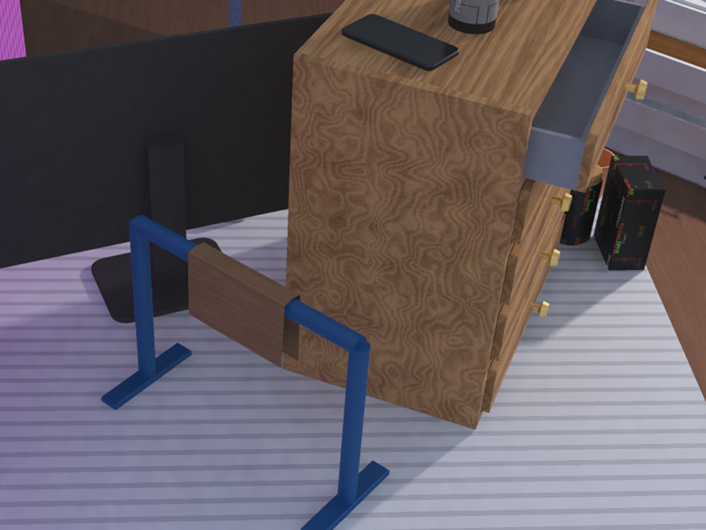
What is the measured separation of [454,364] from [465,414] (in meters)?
0.09

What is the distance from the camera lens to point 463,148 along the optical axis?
148.2cm

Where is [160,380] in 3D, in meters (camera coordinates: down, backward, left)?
(0.175, -1.788, 0.290)

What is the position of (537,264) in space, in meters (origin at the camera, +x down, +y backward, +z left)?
(-0.001, -1.821, -0.283)

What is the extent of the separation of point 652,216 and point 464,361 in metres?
0.53

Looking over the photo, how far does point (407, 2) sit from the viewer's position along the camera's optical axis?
5.405ft

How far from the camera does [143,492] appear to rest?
1.61m

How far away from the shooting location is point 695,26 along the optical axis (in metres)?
3.48

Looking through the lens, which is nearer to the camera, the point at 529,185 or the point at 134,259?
the point at 529,185

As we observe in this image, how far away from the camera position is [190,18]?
442.5 cm

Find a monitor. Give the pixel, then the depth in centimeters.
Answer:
(145, 147), 178.5 centimeters

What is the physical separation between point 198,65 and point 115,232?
12.06 inches

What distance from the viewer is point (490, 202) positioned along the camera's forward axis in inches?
59.53

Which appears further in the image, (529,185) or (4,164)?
(4,164)

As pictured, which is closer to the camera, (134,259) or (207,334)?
(134,259)

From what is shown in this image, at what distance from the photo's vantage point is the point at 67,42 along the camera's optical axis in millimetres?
4221

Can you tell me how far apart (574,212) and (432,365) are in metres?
0.52

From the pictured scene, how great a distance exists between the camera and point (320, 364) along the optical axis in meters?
1.79

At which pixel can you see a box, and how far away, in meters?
(629, 213), 2.000 meters
